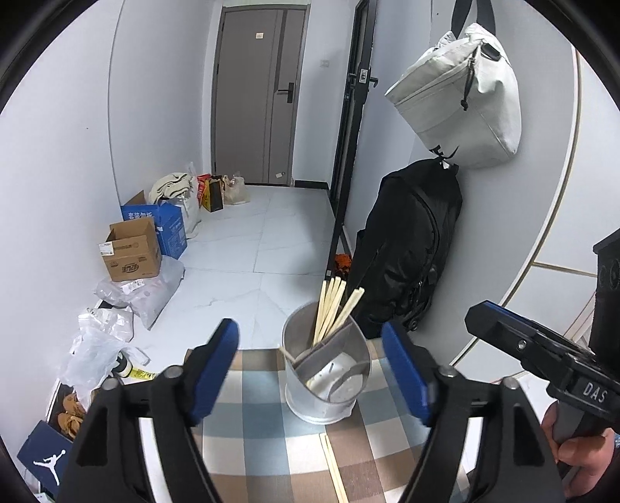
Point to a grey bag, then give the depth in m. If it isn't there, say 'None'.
(457, 101), 0.227 m
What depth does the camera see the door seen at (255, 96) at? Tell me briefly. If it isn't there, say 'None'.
1.813 m from the camera.
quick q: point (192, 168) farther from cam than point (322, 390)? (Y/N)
Y
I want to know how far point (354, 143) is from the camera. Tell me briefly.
Somewhere near 0.816 m.
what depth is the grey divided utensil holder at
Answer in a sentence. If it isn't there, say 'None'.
It's roughly 0.346 m from the lens.
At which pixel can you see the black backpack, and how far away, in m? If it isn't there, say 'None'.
(407, 247), 0.434 m
